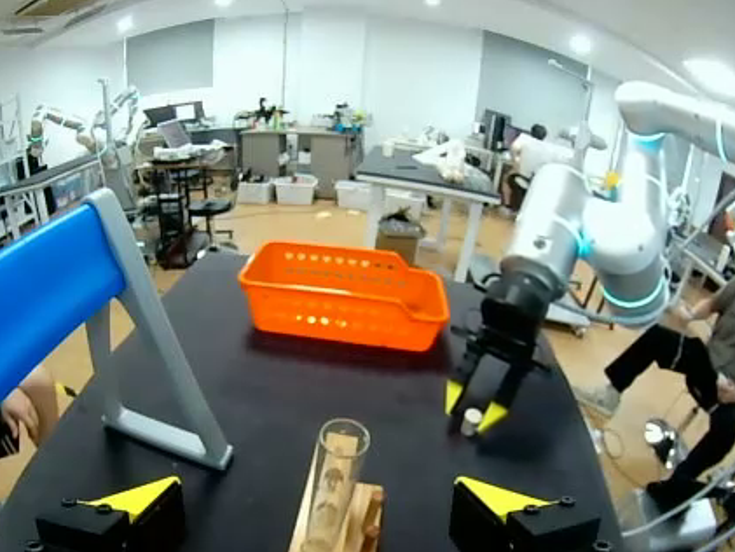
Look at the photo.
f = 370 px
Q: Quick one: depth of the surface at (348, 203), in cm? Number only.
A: 368.3
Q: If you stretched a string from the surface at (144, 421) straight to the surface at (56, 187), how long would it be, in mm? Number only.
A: 5297
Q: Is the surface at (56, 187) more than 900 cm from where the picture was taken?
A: no
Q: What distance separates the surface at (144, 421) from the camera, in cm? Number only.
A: 32.9
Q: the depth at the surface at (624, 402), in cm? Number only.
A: 163.6
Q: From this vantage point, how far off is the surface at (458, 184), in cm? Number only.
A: 177.0
